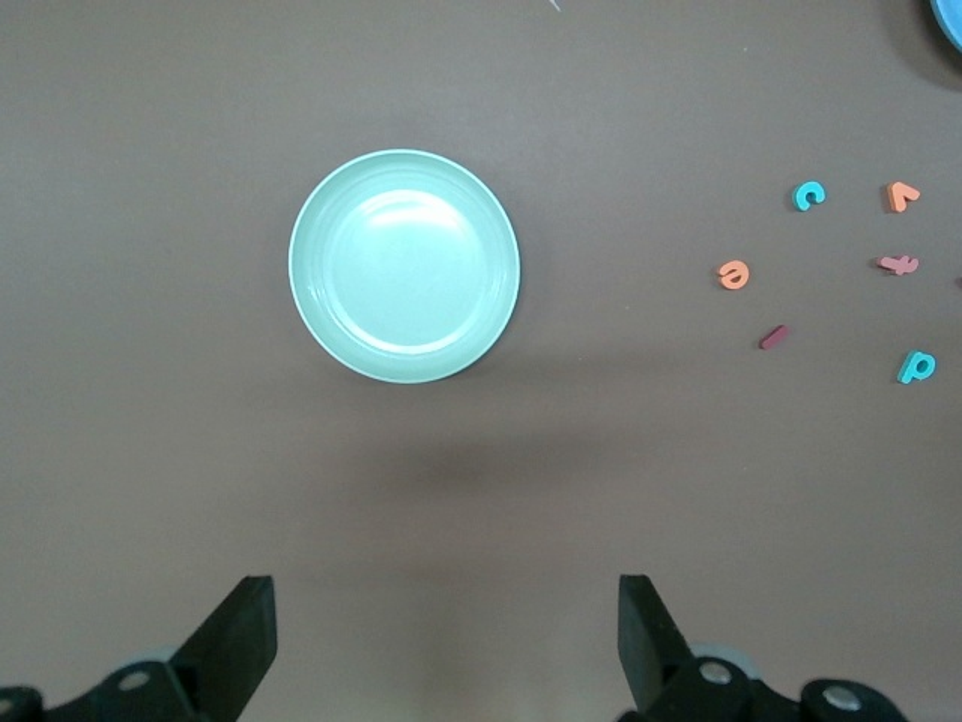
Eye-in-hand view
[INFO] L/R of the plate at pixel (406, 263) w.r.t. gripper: Left.
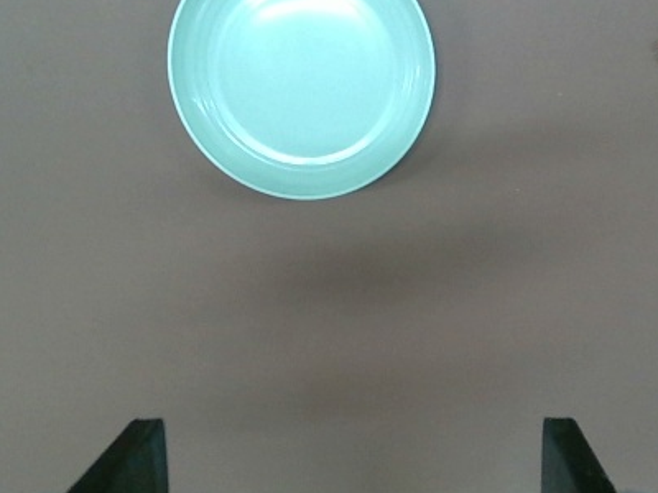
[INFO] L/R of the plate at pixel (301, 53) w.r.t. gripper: Left.
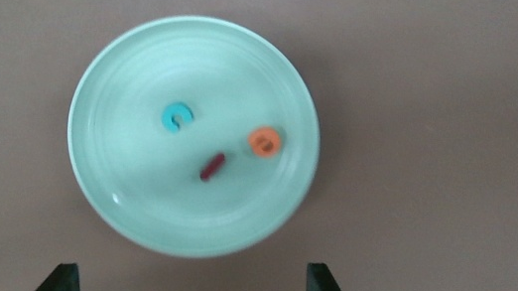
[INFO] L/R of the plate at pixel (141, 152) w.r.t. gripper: Left.
